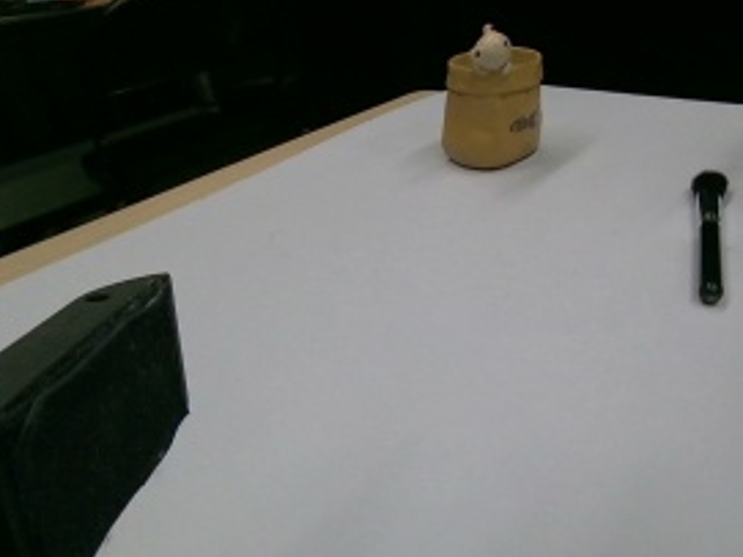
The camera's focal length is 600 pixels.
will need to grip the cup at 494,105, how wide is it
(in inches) 2.8 inches
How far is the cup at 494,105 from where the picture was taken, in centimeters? 45.2 centimeters
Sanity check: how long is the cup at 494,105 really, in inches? 4.0 inches
